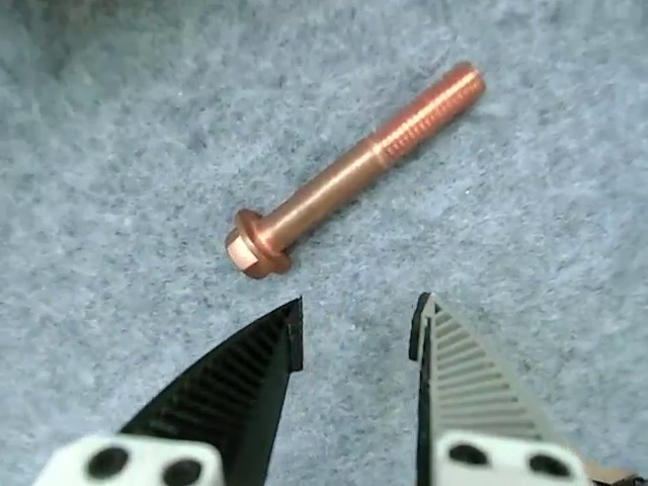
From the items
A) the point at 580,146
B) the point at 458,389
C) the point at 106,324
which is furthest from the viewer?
the point at 106,324

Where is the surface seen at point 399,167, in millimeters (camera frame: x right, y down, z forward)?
(21, -17, 114)

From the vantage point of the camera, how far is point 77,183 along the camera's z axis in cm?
11.6

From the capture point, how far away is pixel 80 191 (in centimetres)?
11.8

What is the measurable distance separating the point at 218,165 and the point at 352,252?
0.043 meters

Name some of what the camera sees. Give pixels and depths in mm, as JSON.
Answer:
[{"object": "bolt", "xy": [354, 167], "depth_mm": 108}]

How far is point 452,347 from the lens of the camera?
0.339 feet

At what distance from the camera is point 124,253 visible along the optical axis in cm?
12.7

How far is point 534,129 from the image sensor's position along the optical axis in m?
0.110

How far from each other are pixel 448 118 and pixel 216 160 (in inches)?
2.19

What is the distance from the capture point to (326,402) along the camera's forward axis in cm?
15.6

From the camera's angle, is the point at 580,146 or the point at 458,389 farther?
the point at 580,146

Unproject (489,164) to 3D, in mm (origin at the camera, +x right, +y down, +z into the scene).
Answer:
(43, -18, 114)

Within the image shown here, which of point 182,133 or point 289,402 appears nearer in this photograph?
point 182,133

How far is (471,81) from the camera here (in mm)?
100

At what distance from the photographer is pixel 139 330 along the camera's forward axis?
14.1 cm

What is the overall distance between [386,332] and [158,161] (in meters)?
0.082

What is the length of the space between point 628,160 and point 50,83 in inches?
5.46
